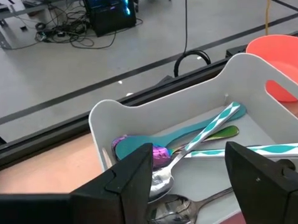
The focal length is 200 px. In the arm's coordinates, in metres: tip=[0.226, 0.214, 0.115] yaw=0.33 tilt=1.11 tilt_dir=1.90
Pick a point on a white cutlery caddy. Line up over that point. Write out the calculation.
White cutlery caddy: at (230, 124)
Where the gripper would land: (179, 214)
Gap right in the image ≈ 0.070 m
Gap up in the image ≈ 0.112 m
Image right, in the arm's axes = (cos(yaw), sin(yaw)) = (cos(0.33), sin(0.33)) = (0.946, 0.324)
Image up, in the arm's axes = (-sin(yaw), cos(yaw)) = (-0.324, 0.946)
Move = gap right * image right + gap up * image up = 0.070 * (0.946, 0.324) + 0.112 * (-0.324, 0.946) = (0.030, 0.129) m
New position = tip + move = (0.226, 0.214) + (0.030, 0.129) = (0.256, 0.343) m
Length of the move = sqrt(0.030^2 + 0.129^2) = 0.132 m
Lined up to begin with (within 0.02 m)? 0.132 >= 0.02, so no
